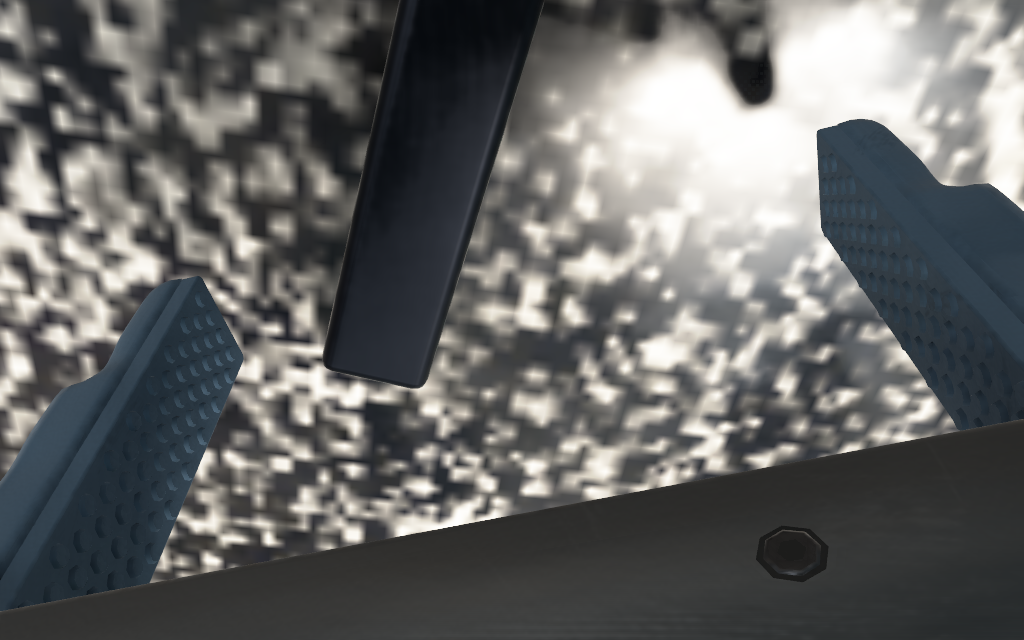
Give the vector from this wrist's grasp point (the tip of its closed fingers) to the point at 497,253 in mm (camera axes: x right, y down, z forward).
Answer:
(-2, -2, 33)

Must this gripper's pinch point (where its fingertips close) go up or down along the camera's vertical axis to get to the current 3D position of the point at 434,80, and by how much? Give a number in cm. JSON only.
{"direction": "up", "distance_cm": 3.0}

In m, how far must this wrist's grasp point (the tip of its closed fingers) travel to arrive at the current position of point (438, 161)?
0.022

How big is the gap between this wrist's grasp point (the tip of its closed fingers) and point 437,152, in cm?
2.3

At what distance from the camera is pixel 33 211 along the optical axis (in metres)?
0.178

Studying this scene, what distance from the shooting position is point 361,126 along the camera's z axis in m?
0.169

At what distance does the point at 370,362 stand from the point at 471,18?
77 mm

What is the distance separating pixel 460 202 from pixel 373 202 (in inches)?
0.66

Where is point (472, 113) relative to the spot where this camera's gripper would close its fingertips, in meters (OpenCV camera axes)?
(-0.006, -0.025, 0.000)

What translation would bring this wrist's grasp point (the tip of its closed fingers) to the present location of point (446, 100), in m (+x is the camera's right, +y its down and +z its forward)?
(-0.011, -0.027, -0.002)

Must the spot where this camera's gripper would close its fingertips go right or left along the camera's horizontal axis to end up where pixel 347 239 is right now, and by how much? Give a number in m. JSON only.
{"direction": "left", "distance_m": 0.032}

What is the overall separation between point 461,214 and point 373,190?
17 millimetres

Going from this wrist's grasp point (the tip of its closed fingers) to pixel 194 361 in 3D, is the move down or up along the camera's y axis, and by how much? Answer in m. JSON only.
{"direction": "down", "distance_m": 0.020}

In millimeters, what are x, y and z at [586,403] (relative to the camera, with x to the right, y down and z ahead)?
(19, 21, 210)

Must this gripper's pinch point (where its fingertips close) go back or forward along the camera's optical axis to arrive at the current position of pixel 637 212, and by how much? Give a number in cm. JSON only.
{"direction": "forward", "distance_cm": 2.8}

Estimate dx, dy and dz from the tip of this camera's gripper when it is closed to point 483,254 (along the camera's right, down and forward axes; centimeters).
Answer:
(-0.6, -0.2, 3.3)

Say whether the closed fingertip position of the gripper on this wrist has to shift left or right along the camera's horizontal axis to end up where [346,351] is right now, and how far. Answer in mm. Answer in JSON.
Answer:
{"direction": "left", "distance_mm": 35}

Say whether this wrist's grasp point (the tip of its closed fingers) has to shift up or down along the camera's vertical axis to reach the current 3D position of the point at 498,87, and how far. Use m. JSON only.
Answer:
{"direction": "up", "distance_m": 0.029}

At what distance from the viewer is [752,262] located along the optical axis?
188mm

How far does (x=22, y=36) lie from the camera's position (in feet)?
0.516
